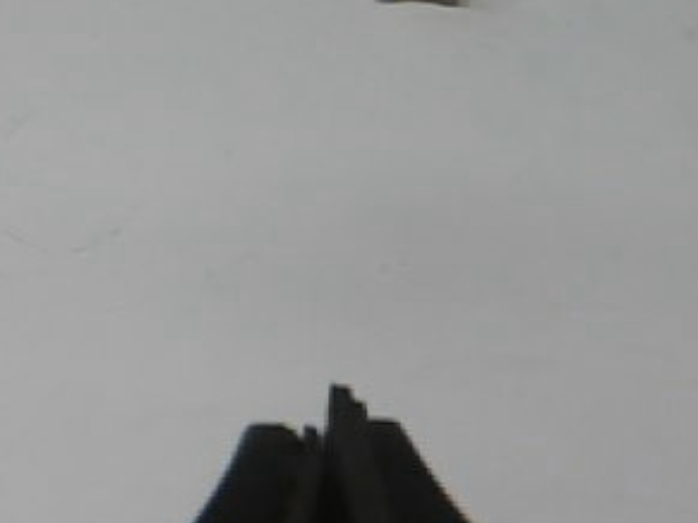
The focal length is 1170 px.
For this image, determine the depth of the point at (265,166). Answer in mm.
~406 mm

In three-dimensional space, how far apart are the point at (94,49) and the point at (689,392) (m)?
~0.241 m

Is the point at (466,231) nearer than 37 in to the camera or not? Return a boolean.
true

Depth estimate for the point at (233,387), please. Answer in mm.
~355 mm

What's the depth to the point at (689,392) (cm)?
~36.6 cm

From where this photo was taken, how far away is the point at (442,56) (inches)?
~17.5 in

